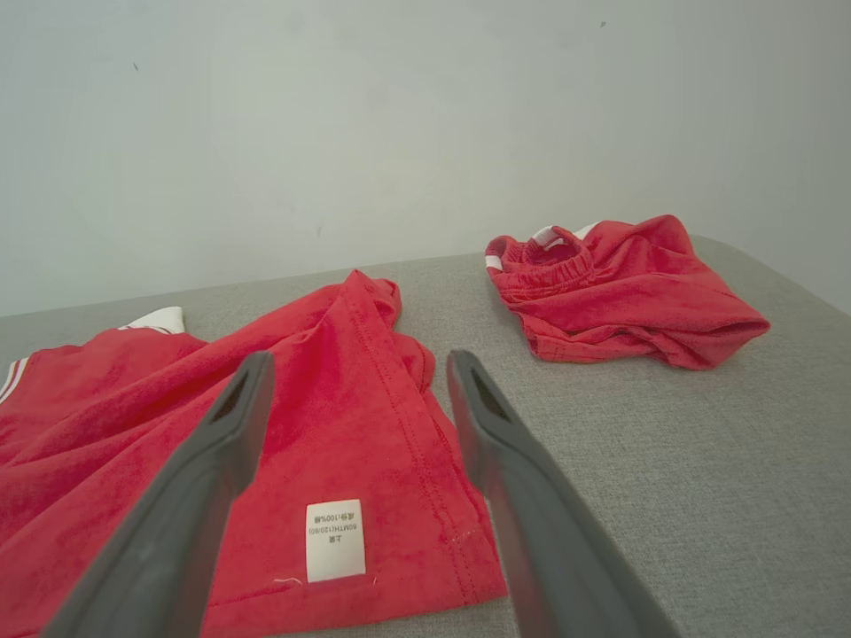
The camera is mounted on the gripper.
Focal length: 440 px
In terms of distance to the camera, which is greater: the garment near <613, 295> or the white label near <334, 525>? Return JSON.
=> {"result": "garment"}
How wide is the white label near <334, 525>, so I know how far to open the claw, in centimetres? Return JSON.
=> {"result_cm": 2.4}
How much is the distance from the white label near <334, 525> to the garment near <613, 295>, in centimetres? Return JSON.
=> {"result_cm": 20.6}
